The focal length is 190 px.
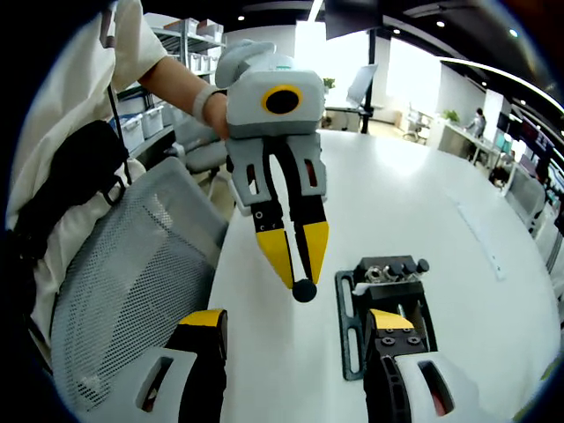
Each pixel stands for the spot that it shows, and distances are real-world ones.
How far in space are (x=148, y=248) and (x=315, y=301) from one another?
0.239 m

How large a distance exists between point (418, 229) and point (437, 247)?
0.186ft

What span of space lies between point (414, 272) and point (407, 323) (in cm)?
14.4

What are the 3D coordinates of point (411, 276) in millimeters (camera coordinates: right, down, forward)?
(150, 67, 191)

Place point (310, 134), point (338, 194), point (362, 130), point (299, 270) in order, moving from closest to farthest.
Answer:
point (310, 134), point (299, 270), point (338, 194), point (362, 130)

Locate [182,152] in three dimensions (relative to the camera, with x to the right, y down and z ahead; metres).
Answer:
(-0.897, -0.590, 1.292)

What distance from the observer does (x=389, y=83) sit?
2.957m

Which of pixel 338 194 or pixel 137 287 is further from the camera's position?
pixel 338 194

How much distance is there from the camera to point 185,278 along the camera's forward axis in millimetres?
249

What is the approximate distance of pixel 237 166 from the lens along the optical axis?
5.51 inches

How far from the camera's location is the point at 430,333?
0.553ft

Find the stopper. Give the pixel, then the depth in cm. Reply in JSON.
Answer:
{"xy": [304, 289], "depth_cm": 13.2}

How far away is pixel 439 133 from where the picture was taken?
2141 millimetres

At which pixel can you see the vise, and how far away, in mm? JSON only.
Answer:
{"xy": [388, 295], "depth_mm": 185}

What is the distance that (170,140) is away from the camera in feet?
4.825

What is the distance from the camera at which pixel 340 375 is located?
157 millimetres

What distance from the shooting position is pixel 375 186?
41.9 cm

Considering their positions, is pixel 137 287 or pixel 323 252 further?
pixel 137 287

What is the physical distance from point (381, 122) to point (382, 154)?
177.66 inches
